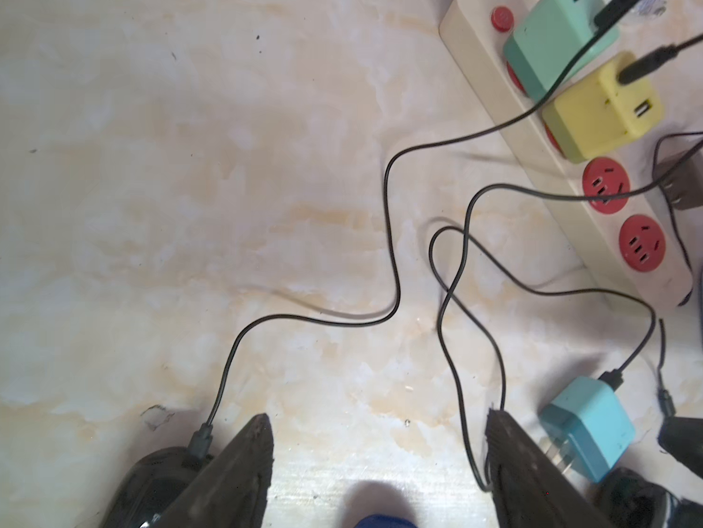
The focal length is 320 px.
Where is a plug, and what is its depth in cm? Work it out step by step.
Position in the image: (556, 29)
Edge pixels: (528, 13), (576, 53)
Span in pixels = √((576 - 528)² + (53 - 13)²) = 62 px
Real span ≈ 3.4 cm
Distance from the camera = focal length · real span / span in pixels = 320 · 3.4 / 62 = 17.5 cm
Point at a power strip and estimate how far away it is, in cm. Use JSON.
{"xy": [622, 260], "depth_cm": 21.4}
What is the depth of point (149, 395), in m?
0.171
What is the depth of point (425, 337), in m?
0.208
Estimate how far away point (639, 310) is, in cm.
22.3
